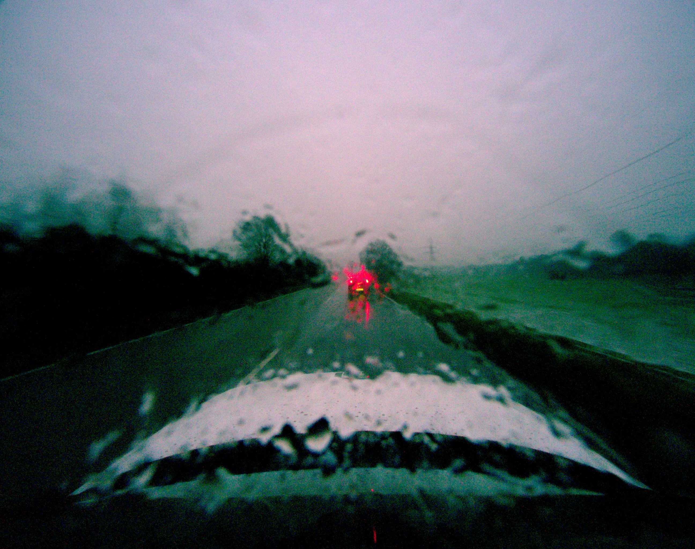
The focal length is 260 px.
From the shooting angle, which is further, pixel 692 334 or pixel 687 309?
pixel 687 309

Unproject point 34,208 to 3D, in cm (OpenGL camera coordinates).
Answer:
(-1561, 314, -1278)

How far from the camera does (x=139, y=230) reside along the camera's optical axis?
15.9 metres

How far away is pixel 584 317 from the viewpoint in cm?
2398

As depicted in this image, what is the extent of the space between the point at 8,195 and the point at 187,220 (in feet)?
22.6

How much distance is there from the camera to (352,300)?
1826 cm

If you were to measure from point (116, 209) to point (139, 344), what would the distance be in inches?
511

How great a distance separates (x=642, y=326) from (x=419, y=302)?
19419mm

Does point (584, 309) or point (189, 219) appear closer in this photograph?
point (189, 219)

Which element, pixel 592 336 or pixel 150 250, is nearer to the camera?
pixel 150 250

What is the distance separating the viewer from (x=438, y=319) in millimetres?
8229

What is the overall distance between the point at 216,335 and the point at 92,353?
2298 mm

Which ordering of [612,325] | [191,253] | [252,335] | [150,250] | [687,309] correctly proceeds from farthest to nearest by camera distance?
[687,309], [612,325], [191,253], [150,250], [252,335]

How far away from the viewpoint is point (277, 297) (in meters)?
18.5

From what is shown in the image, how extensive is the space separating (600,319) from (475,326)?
23.9 meters

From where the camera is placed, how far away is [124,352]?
5484 millimetres

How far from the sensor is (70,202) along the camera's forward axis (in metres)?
12.9

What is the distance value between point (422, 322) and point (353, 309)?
32.6 feet

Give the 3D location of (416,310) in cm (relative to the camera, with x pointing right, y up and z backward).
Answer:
(269, -155, -1098)

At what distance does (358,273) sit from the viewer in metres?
18.5

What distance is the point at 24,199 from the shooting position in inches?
419

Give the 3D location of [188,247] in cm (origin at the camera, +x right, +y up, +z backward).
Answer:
(-1106, 171, -1749)

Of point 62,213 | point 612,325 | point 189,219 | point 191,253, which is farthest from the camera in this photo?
point 612,325
